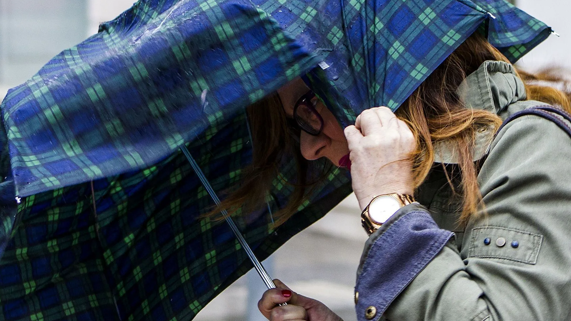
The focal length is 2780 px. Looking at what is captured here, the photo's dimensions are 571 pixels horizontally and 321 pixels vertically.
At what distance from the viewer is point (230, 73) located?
4.03m

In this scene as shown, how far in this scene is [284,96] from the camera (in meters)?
4.50

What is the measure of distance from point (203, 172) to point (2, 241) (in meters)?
1.06

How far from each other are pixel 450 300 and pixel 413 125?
39 centimetres

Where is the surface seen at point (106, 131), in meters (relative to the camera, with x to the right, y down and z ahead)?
(-0.25, -0.04, 3.95)

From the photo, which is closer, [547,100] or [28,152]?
[28,152]

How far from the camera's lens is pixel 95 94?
395cm

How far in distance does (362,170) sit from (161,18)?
39cm

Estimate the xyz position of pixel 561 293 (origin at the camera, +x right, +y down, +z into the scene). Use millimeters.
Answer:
(378, 183, 3808)

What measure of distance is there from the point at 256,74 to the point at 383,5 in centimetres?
24

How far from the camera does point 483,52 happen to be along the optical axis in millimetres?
4260

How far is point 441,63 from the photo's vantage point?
4.13 m

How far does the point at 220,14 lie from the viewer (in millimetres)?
4027

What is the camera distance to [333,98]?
4.14 m

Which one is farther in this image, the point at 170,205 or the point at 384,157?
the point at 170,205

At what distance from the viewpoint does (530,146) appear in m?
3.97

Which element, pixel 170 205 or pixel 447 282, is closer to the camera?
pixel 447 282

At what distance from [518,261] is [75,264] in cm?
116

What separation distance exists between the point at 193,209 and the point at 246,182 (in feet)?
0.51

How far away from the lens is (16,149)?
3790 millimetres

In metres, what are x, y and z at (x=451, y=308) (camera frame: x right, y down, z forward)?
(0.23, 0.20, 3.78)
